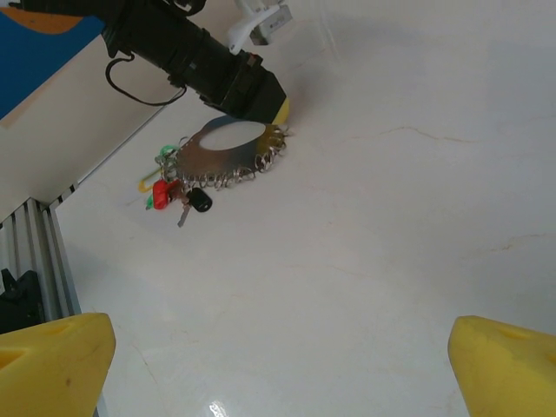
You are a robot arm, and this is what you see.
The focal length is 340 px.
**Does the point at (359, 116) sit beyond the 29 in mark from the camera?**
no

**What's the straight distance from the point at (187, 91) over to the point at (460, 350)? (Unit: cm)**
61.1 cm

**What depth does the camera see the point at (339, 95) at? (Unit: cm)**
42.4 cm

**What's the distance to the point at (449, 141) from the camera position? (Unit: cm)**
32.2 cm

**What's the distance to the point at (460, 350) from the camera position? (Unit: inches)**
3.5 in

